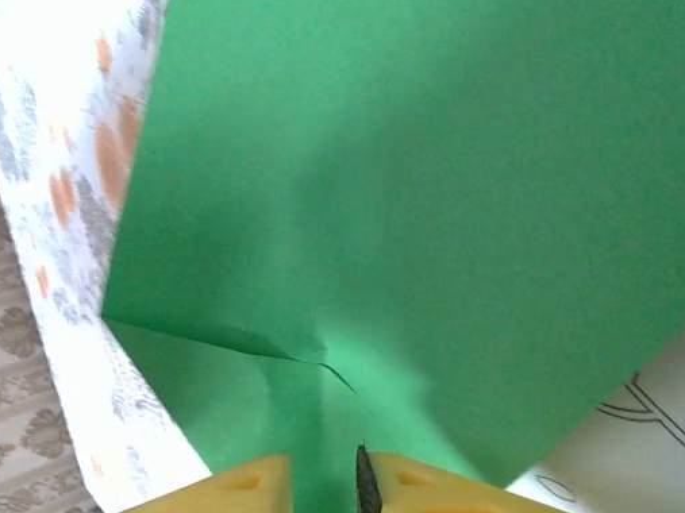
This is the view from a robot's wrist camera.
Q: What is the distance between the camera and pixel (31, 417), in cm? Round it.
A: Around 67 cm.
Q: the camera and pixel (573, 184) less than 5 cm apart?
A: no
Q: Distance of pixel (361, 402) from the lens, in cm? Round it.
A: Its depth is about 12 cm.
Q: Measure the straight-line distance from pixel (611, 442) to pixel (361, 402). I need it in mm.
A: About 55 mm apart.
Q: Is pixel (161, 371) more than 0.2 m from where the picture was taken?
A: no
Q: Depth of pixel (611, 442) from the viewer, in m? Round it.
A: 0.08 m from the camera.
